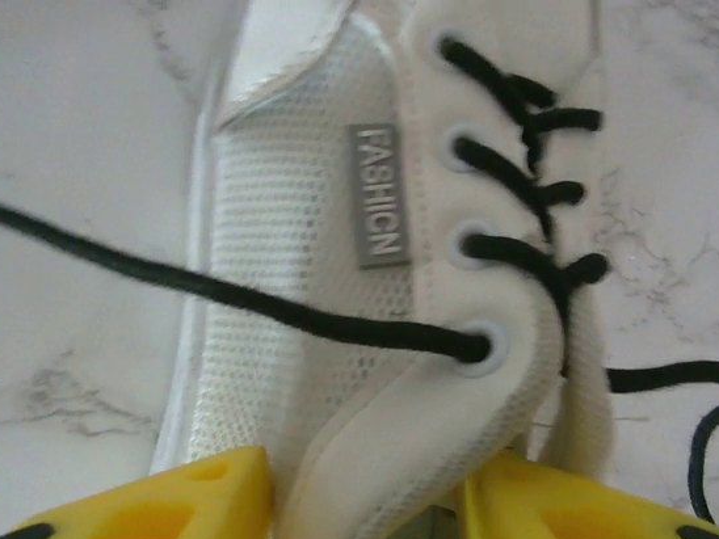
Operator: how far left-right is the white sneaker located at (347,190) relative to the hand
(in millimeters) Roughly is fine.
Robot: 3 mm left.
Operator: How far away along the pointing direction is the white sneaker located at (347,190) from the gripper fingertips? (in millimeters) Roughly is fine.
Robot: 21 mm.
Operator: What's the image-vertical offset of the white sneaker located at (347,190) from the gripper's line in the wrist camera? (in millimeters) Roughly is fine.
Robot: 47 mm up.
